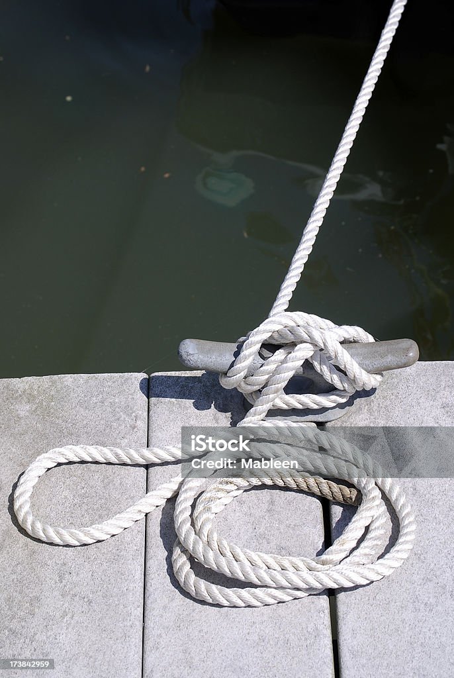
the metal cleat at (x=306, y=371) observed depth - 1.053 m
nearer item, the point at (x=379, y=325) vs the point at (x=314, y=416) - the point at (x=314, y=416)
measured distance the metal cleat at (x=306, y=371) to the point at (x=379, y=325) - 0.507 m
